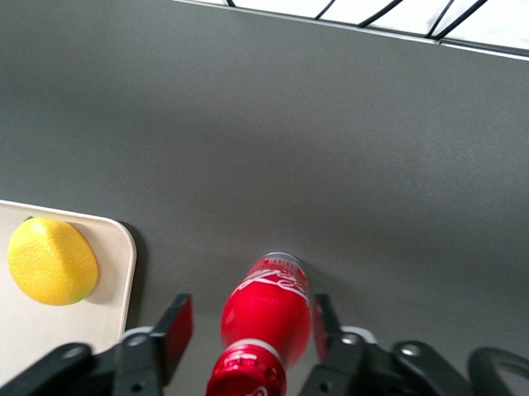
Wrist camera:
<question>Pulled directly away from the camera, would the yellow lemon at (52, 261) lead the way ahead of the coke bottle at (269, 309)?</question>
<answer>yes</answer>
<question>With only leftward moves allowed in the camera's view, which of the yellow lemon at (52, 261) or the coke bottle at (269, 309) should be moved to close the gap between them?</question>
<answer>the coke bottle</answer>
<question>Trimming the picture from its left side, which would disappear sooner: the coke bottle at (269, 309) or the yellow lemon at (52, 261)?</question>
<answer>the yellow lemon</answer>
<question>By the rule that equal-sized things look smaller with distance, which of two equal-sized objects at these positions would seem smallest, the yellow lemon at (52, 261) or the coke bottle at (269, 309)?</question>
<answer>the yellow lemon</answer>
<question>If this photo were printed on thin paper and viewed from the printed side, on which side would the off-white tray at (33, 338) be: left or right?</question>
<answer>left</answer>
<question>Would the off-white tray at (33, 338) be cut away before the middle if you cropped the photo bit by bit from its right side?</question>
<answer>no</answer>
